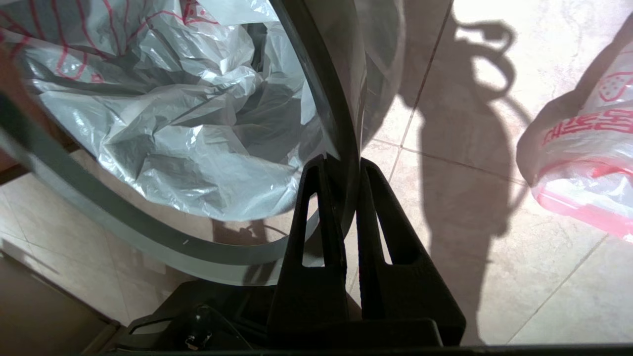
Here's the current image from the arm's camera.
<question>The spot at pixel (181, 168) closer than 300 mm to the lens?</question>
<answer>yep</answer>
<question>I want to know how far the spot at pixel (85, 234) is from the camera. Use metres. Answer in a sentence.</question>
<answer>The z-distance from the camera to the spot at pixel (85, 234) is 0.82 m.</answer>
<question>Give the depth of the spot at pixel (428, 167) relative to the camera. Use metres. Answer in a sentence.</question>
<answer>Along the camera's viewing axis, the spot at pixel (428, 167) is 0.45 m out.</answer>
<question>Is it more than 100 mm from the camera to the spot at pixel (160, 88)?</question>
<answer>yep</answer>
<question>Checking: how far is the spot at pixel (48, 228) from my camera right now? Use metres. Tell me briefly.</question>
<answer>The depth of the spot at pixel (48, 228) is 0.86 m.</answer>
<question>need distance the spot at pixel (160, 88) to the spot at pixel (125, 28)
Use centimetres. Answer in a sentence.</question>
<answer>The straight-line distance between the spot at pixel (160, 88) and the spot at pixel (125, 28) is 6 cm.</answer>
